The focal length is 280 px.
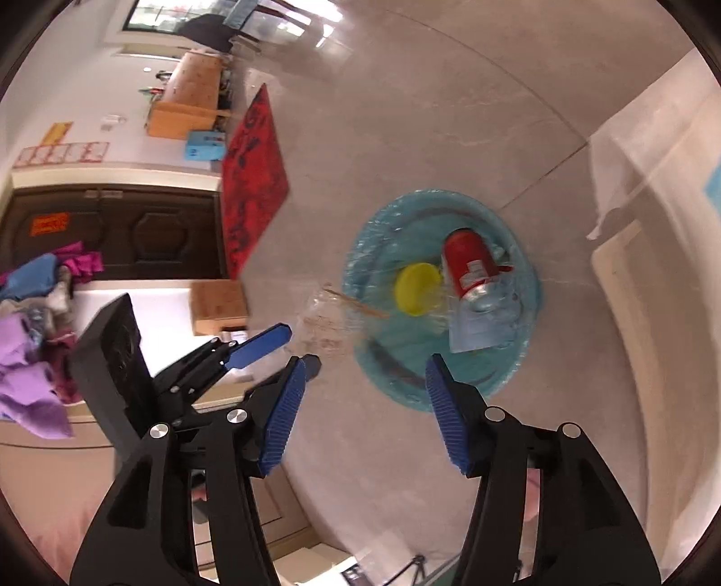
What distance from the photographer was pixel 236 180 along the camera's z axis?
4.692ft

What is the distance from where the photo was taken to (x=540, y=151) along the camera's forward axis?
37.8cm

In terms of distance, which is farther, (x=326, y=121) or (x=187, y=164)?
(x=187, y=164)

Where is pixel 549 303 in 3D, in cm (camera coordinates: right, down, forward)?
(31.3, 1.4, 39.3)

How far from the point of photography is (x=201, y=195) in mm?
1663

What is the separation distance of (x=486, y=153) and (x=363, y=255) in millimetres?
342

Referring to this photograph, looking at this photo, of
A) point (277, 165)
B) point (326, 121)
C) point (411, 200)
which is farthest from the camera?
point (277, 165)

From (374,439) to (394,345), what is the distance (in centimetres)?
45.4

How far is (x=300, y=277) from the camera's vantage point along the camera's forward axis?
0.90 meters

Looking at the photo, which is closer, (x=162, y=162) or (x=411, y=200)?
(x=411, y=200)

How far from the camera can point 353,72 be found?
28.25 inches

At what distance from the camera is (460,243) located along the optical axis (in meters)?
0.34

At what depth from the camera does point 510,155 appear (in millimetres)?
421

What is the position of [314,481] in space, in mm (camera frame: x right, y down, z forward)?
(-201, 758, 931)

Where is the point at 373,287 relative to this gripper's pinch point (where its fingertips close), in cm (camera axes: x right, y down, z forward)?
(1.2, -4.8, 26.2)

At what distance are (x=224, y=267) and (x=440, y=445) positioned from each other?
1506mm

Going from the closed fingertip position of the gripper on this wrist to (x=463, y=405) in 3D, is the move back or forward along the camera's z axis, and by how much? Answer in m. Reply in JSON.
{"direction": "back", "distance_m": 0.046}

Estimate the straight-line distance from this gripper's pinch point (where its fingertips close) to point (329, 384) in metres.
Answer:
0.74

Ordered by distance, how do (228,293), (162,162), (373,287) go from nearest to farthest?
(373,287)
(228,293)
(162,162)

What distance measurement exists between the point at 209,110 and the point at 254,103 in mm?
667

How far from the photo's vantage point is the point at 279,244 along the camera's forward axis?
1012 millimetres

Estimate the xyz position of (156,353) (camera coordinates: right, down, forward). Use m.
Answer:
(-0.992, 0.276, 1.030)

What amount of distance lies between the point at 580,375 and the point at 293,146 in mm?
1145

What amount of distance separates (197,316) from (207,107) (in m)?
1.81

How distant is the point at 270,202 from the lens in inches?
42.40

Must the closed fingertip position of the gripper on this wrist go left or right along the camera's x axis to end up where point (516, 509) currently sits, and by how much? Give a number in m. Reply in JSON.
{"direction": "right", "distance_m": 0.033}

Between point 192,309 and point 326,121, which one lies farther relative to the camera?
point 192,309
